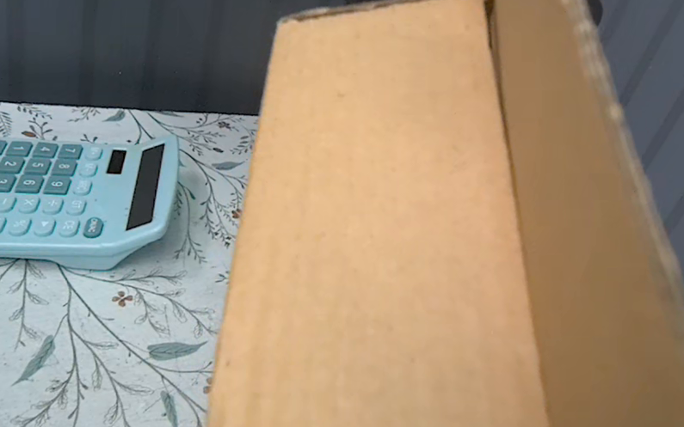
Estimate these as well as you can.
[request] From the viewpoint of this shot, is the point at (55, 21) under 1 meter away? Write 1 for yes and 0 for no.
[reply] 1
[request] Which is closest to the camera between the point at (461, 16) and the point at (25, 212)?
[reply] the point at (461, 16)
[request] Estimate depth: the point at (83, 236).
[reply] about 0.396 meters
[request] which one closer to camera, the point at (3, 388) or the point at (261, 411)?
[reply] the point at (261, 411)
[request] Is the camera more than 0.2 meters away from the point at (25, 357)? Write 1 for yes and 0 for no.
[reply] 1
